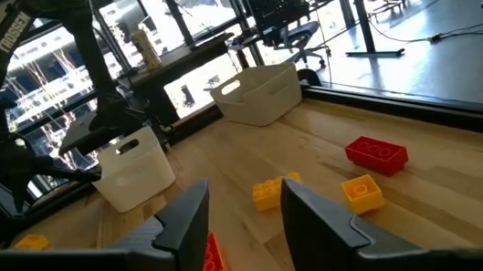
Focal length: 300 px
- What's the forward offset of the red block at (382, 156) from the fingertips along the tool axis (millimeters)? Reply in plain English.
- Ignoring sideways offset, the red block at (382, 156) is ahead of the fingertips along the tool axis by 216 mm.
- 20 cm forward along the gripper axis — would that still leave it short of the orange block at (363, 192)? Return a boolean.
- false
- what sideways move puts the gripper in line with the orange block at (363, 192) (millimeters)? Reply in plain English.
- The side offset from the fingertips to the orange block at (363, 192) works out to 136 mm to the right.
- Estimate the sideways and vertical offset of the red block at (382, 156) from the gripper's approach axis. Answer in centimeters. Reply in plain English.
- The alignment correction needed for the red block at (382, 156) in the gripper frame is 17.5 cm to the right and 8.1 cm down.
